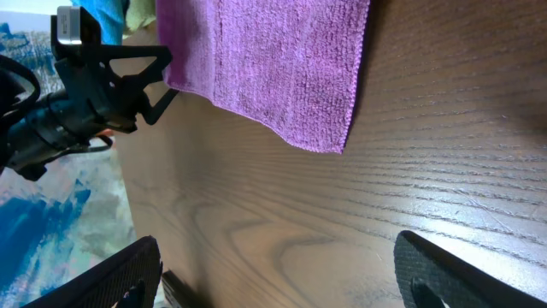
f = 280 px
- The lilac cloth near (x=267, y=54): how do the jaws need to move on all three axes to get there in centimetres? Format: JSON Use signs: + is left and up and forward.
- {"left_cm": 0.4, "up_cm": 5.1, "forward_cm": 16.0}
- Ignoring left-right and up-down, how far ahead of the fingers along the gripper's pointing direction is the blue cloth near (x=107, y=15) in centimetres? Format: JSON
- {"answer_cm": 35.8}
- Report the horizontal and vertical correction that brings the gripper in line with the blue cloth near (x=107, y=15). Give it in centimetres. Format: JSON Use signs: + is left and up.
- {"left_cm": 23.3, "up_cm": 8.6}
